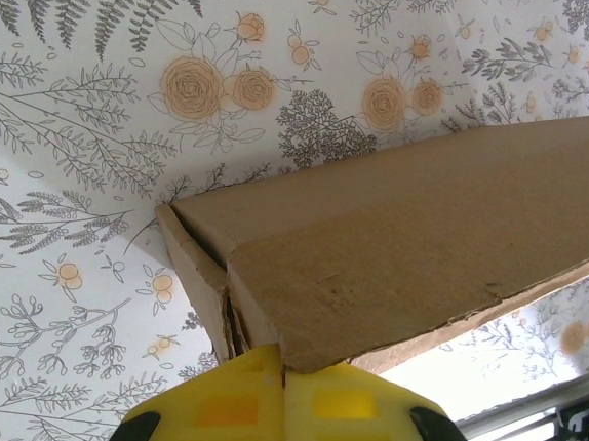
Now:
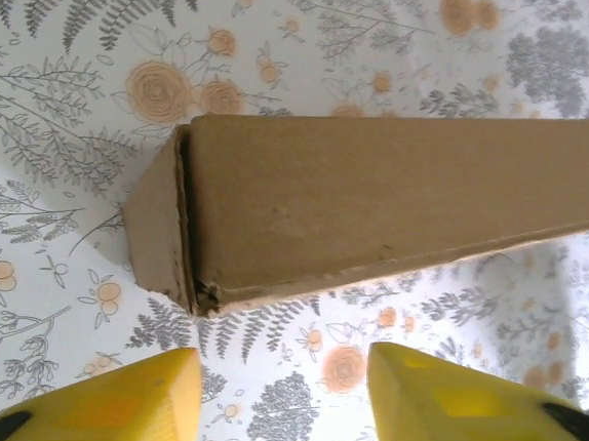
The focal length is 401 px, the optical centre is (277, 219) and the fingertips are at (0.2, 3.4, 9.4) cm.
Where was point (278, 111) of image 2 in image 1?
[311, 93]
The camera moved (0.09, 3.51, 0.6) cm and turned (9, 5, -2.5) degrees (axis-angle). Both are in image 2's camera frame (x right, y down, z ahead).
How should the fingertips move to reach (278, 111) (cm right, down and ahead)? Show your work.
Match in image 1: (311, 93)
Lens distortion: small
Without the rotation = (311, 93) rotated by (-9, -5, 2.5) degrees = (279, 161)
Parallax in y = 161 − 111 = 50 px
Pixels from centre = 161 − 219 = -58 px
Depth = (focal length × move down − pixels from centre × move ahead) / parallax = (401 × 3.51 − (-58) × 0.6) / 50 = (1407.51 − (-34.8)) / 50 = 1442.31 / 50 = 28.8 cm
Right of the camera = (x − centre x) × depth / focal length = (278 − 277) × 28.8 / 401 = 0.1 cm
Down from the camera = (y − centre y) × depth / focal length = (111 − 219) × 28.8 / 401 = -7.8 cm
Offset = (right, down, depth) − fingertips = (0.1, -7.8, 28.8) − (0.2, 3.4, 9.4) = (-0.1, -11.2, 19.4) cm
Between the fingers? no
